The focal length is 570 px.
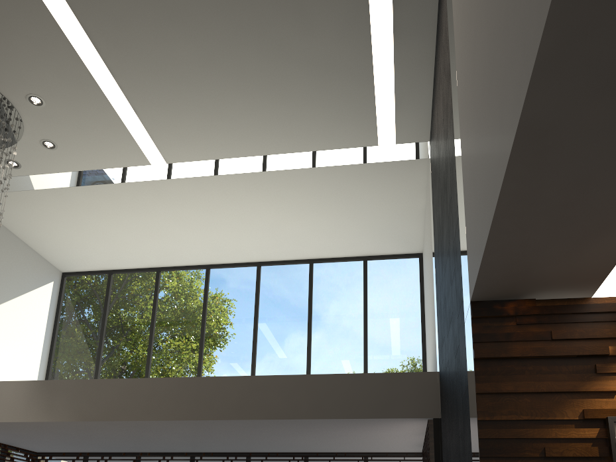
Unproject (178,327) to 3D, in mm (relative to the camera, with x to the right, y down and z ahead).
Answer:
(-2098, 1523, 9188)

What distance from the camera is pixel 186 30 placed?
5.77 m

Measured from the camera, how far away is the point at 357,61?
6012 mm

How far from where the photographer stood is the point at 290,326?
350 inches

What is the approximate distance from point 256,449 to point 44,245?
471 cm

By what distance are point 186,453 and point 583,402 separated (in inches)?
261

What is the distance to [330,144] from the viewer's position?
7.03 metres

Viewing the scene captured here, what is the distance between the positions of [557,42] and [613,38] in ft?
0.45

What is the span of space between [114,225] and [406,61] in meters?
4.85

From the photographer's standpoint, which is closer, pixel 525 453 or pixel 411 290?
pixel 525 453

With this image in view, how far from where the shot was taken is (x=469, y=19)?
3.22m

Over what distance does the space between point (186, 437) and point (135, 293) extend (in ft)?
11.1

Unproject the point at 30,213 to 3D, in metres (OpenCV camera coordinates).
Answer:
(-3.94, -0.23, 8.46)

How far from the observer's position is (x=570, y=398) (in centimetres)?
275

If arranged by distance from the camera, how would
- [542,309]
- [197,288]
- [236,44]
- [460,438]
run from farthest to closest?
[197,288] → [236,44] → [460,438] → [542,309]

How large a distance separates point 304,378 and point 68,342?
5179 mm

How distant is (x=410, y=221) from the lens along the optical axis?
8.36m

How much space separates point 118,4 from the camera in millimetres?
5566

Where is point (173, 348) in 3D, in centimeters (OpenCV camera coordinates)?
(-216, 184, 901)

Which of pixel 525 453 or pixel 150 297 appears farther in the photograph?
pixel 150 297

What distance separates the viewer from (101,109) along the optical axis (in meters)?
6.65

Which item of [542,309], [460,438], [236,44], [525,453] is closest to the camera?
[525,453]

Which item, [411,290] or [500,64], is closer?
[500,64]
